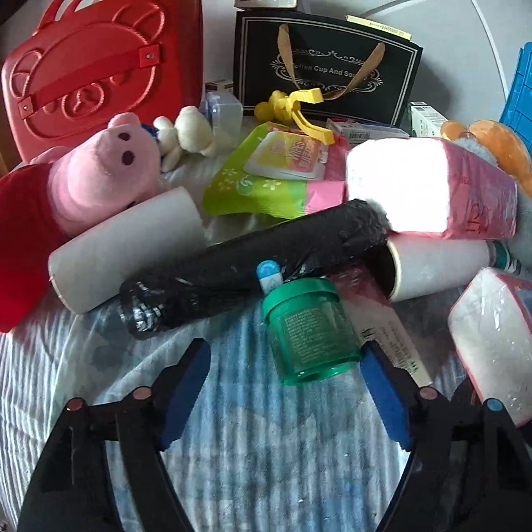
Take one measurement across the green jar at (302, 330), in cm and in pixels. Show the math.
True span ≈ 3.9 cm
Edge pixels: (269, 339), (349, 318)
Span in pixels = √((349 − 269)² + (339 − 318)²) = 83 px
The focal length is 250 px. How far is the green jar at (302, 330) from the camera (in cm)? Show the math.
Depth = focal length × true span / span in pixels = 250 × 3.9 / 83 = 11.7 cm
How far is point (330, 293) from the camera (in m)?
0.12
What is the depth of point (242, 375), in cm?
12.7
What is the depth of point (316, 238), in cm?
12.7
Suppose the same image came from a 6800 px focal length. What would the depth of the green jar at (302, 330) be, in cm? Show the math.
Depth = focal length × true span / span in pixels = 6800 × 3.9 / 83 = 319.5 cm
